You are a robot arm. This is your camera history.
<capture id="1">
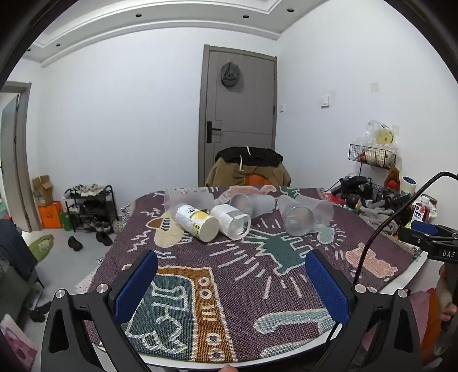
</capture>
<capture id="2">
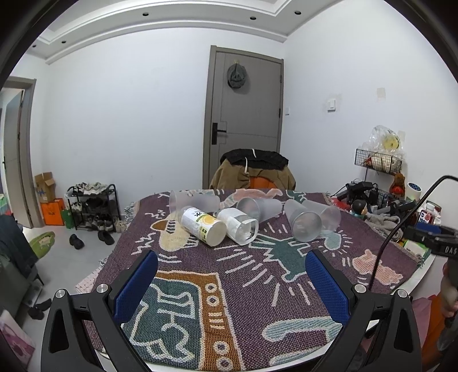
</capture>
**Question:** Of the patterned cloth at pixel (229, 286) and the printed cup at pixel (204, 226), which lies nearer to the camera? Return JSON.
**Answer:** {"estimate": "patterned cloth"}

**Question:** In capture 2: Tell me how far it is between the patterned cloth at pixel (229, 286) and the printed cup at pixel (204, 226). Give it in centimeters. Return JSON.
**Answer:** {"estimate_cm": 15.0}

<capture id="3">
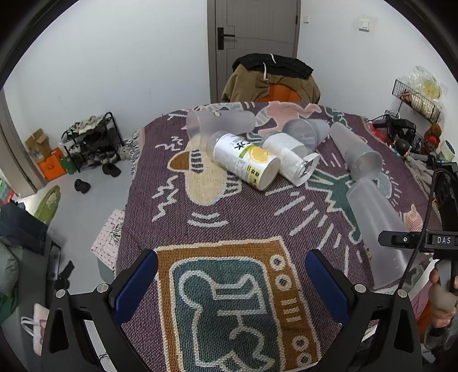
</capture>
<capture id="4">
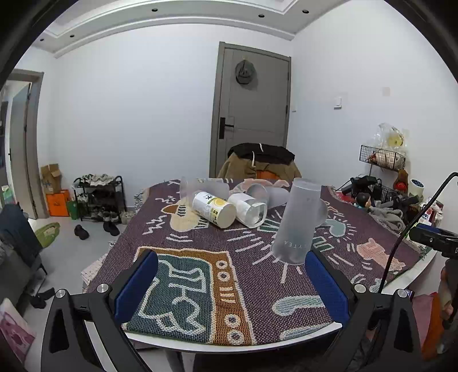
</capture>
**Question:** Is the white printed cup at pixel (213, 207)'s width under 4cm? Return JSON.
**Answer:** {"estimate": false}

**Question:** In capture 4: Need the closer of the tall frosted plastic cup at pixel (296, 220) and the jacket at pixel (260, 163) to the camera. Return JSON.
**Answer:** {"estimate": "tall frosted plastic cup"}

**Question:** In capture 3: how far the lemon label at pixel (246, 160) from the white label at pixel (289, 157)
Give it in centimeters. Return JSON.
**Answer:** {"estimate_cm": 7.5}

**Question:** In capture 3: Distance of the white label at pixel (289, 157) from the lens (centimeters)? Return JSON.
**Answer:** {"estimate_cm": 28.0}

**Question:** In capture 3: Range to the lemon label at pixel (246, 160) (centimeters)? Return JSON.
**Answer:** {"estimate_cm": 27.2}

